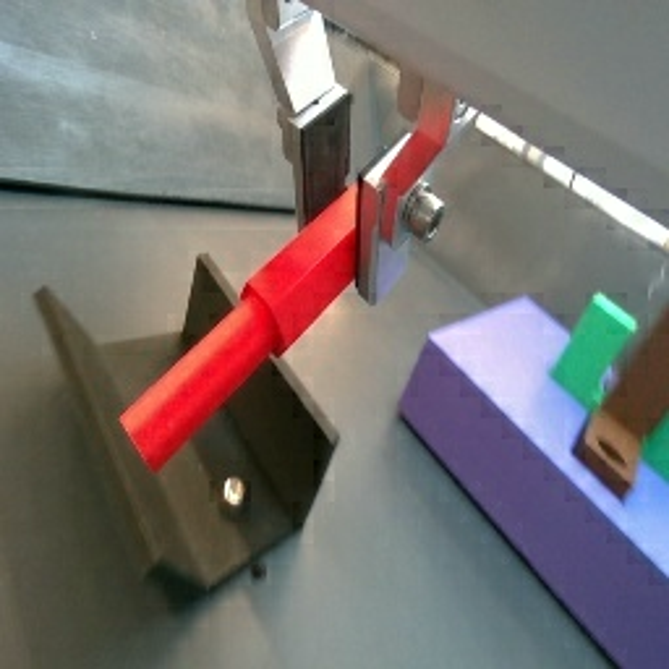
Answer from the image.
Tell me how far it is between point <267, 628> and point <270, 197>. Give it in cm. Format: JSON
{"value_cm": 36.0}

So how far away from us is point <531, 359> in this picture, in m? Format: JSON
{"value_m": 0.326}

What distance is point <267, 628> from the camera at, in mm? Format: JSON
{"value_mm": 164}

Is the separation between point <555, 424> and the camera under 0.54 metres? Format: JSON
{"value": true}

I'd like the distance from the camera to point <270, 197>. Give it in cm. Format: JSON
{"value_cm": 45.7}

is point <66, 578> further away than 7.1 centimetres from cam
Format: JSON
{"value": true}

